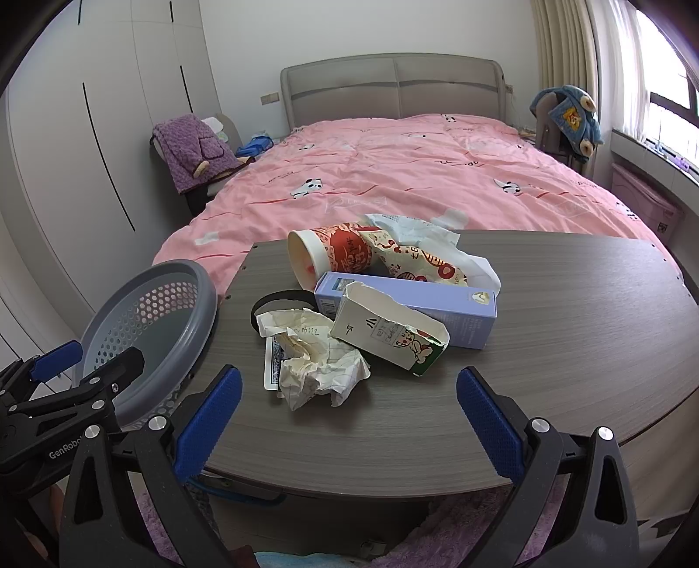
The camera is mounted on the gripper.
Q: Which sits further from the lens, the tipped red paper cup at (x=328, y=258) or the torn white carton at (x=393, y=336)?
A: the tipped red paper cup
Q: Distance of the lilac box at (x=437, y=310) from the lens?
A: 19.6 centimetres
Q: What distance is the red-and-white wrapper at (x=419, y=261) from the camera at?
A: 23.1 centimetres
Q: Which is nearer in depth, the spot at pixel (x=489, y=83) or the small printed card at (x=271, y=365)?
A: the small printed card at (x=271, y=365)
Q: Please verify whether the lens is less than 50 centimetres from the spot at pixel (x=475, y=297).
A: yes
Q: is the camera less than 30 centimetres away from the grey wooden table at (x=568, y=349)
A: yes
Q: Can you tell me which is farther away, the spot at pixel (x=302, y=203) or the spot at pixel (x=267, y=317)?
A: the spot at pixel (x=302, y=203)
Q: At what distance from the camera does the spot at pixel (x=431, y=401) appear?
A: 18.7 centimetres
